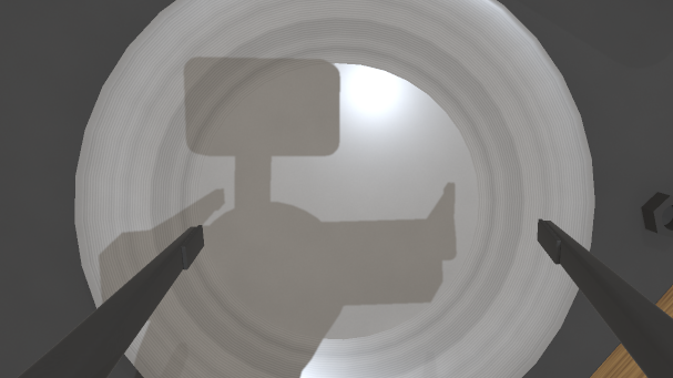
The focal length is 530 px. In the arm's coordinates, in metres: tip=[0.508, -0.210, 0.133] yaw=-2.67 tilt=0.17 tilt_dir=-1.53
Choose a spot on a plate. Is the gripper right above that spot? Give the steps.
Plate: at (337, 185)
Where the gripper would land: (354, 183)
Gap right in the picture ≈ -0.009 m
Gap up in the picture ≈ -0.001 m
Picture right, in the arm's axes = (cos(yaw), sin(yaw)) = (cos(-2.67), sin(-2.67)) = (-0.891, -0.454)
Picture up, in the arm's axes = (-sin(yaw), cos(yaw)) = (0.454, -0.891)
Move = gap right * picture right + gap up * picture up = -0.009 * (-0.891, -0.454) + (-0.001) * (0.454, -0.891) = (0.008, 0.005) m
Goal = tip + move = (0.508, -0.210) + (0.008, 0.005) = (0.516, -0.205) m
Distance to move = sqrt(0.008^2 + 0.005^2) = 0.009 m
Lined up (within 0.02 m)? 0.009 < 0.02, so yes
